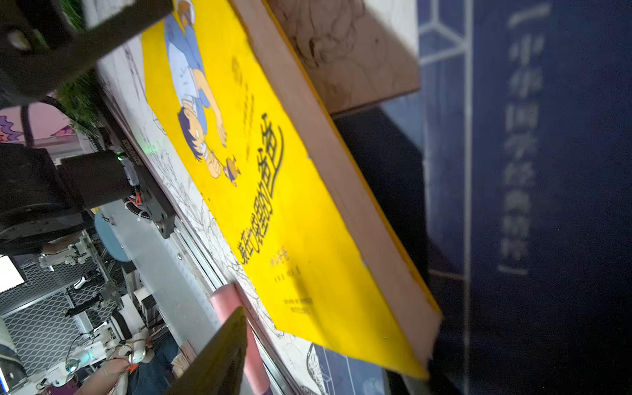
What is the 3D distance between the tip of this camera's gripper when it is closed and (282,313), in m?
0.045

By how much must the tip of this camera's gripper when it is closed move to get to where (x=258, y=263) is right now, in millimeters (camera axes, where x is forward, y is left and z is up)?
(42, 30, 10)

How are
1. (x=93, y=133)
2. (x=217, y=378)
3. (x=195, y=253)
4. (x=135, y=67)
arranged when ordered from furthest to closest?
(x=93, y=133), (x=195, y=253), (x=135, y=67), (x=217, y=378)

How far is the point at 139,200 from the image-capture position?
31.0 centimetres

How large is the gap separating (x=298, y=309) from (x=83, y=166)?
31.6cm

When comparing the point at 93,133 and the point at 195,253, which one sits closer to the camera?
the point at 195,253

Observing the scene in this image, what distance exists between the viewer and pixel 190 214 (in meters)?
0.254

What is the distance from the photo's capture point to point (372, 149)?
7.2 cm

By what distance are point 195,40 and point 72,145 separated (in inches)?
28.54

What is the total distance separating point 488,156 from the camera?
46mm

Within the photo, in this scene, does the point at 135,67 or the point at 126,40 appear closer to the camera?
the point at 126,40

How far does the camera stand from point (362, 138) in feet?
0.240

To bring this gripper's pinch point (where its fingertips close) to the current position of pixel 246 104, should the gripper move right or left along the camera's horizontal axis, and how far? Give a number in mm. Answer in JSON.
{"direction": "left", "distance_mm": 23}

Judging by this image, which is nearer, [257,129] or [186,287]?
[257,129]

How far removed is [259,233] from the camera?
0.383 ft

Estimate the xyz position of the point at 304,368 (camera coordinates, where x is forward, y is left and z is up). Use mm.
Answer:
(204, 5, -151)

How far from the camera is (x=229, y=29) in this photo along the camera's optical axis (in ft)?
0.253

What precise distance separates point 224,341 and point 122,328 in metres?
1.038

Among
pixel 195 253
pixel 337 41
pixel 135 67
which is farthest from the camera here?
pixel 195 253

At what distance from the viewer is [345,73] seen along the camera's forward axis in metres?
0.092

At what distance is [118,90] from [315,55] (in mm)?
290

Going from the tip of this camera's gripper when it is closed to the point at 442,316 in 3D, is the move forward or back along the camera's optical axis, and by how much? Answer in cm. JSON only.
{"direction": "back", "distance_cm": 3.1}

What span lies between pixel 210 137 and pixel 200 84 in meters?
0.026

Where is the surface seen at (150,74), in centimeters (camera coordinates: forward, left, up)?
(17.3, 12.4, 8.5)

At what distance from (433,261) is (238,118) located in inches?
3.37

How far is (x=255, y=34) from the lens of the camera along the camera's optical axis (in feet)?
0.239

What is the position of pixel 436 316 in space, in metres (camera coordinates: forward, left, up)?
(0.062, -0.036, -0.033)
